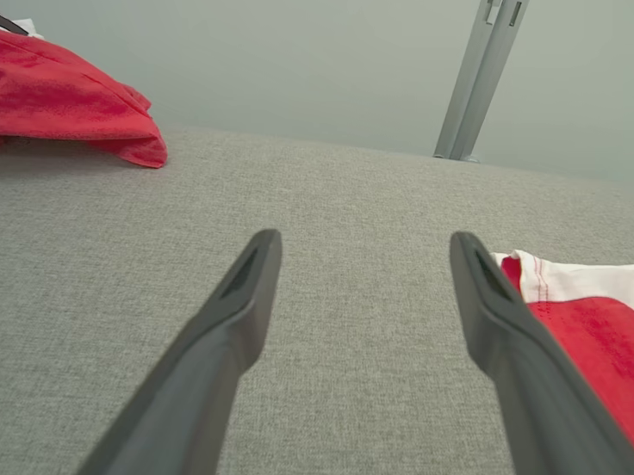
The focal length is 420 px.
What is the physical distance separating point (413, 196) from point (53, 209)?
256mm

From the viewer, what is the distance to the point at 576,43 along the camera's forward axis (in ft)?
2.034

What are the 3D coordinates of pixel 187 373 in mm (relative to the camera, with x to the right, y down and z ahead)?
(-21, 22, 70)

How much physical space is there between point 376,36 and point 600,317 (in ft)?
1.728

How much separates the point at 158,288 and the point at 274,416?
9.5cm

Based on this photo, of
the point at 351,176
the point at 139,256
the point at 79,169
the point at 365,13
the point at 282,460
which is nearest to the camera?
the point at 282,460

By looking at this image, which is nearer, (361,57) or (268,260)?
(268,260)

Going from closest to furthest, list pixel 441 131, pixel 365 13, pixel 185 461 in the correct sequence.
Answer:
1. pixel 185 461
2. pixel 365 13
3. pixel 441 131

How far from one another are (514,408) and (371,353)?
5.82 inches

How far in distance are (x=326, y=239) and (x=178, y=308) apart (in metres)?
0.102

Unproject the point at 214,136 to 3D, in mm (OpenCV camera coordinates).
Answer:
(-97, -97, 406)

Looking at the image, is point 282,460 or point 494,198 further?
point 494,198

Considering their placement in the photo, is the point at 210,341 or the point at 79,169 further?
the point at 79,169

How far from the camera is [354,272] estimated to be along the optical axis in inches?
10.15

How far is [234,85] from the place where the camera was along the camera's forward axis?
0.664 m

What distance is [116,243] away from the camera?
254 mm

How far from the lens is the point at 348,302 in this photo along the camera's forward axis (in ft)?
0.780

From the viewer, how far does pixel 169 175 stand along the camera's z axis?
32.0cm

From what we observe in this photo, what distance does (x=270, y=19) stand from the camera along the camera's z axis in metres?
0.606

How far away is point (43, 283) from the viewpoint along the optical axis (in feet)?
0.741

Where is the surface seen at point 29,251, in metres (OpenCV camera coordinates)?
(-0.160, 0.008, 0.243)

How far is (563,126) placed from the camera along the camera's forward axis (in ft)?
2.301
